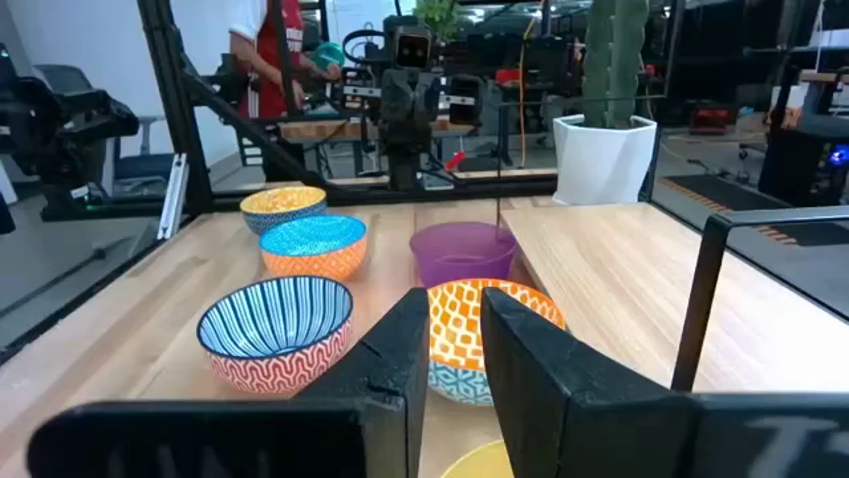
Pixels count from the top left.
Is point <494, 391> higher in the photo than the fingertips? No.
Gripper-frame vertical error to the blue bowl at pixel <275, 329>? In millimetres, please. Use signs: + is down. 153
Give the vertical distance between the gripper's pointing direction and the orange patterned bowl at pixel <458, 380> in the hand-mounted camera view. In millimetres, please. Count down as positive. 126
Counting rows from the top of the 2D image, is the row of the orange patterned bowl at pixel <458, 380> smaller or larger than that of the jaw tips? Larger.
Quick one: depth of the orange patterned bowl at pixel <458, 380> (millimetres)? 276
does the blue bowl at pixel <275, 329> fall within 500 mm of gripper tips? Yes.
